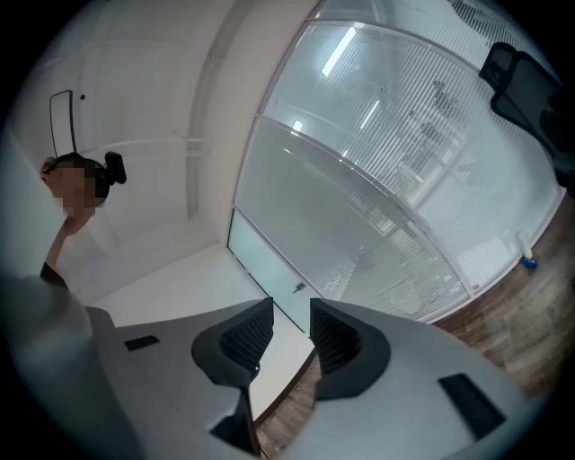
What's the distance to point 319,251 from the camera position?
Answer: It's roughly 1069 millimeters from the lens.
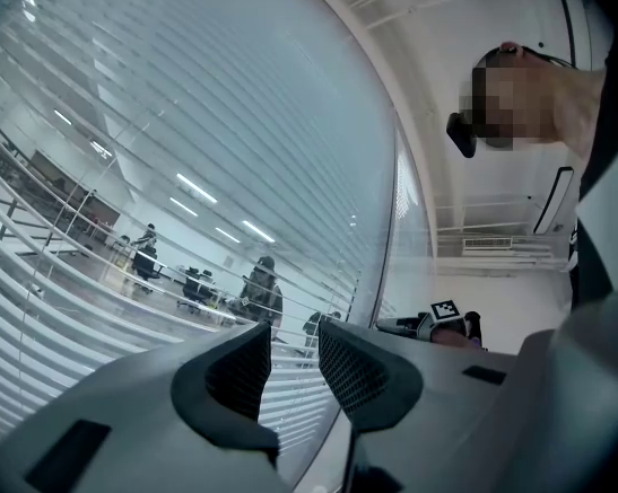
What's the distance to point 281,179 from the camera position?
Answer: It's roughly 215 millimeters from the lens.
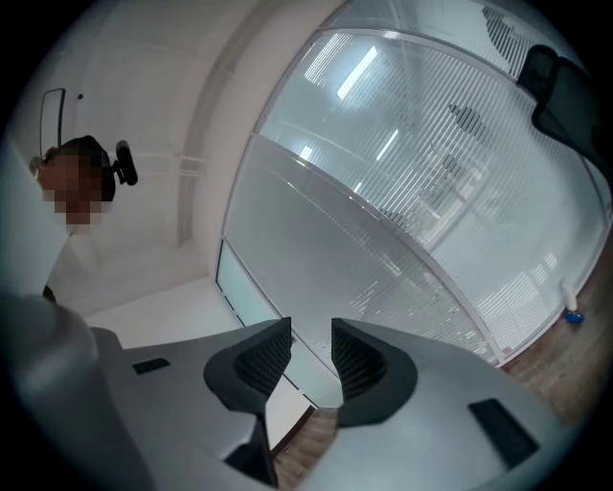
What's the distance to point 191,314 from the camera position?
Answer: It's roughly 1446 millimeters from the lens.
